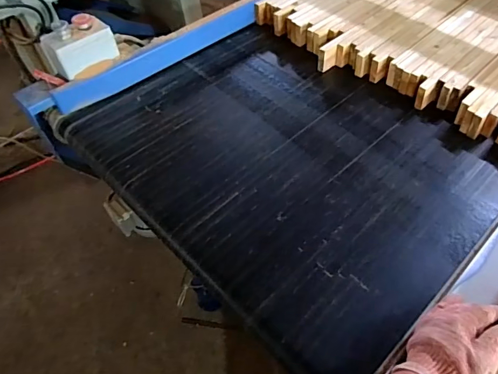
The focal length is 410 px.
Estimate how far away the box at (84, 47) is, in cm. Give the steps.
Endpoints: (48, 66), (110, 29)
True size ≈ 15.5 cm
Size in the image = √((110 - 48)² + (66 - 29)²) = 72 px
Depth = focal length × true size / size in the image = 410 × 15.5 / 72 = 88.3 cm
